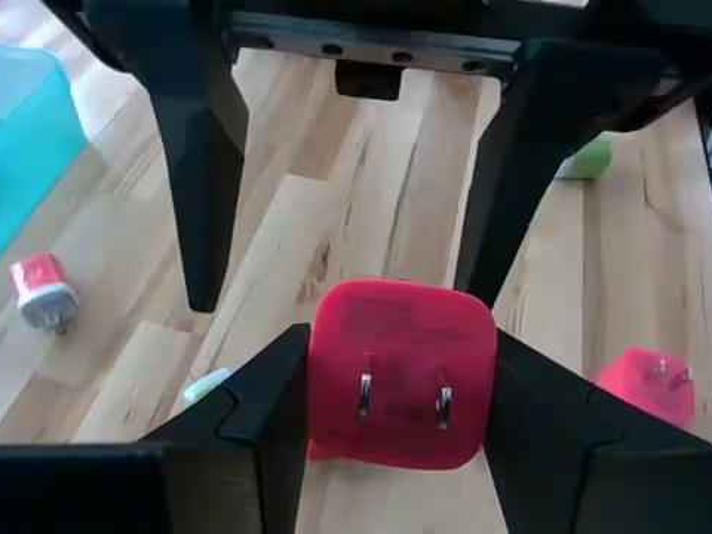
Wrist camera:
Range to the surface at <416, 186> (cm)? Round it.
37
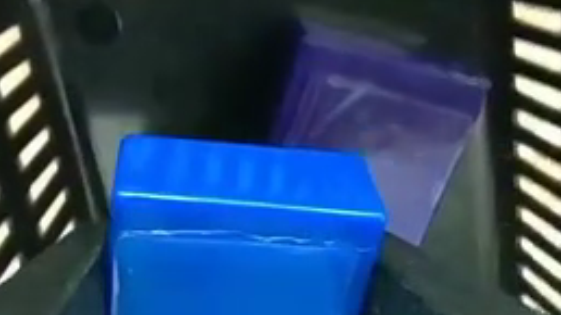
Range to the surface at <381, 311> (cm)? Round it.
9
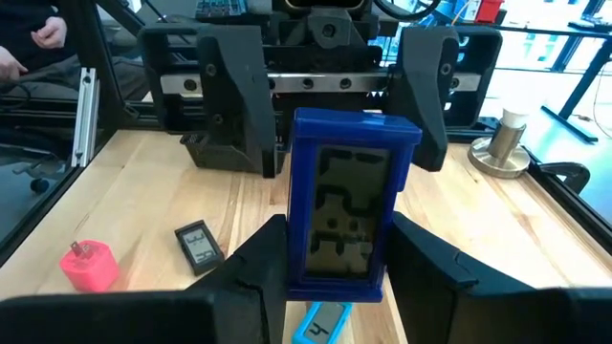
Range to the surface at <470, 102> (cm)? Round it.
18
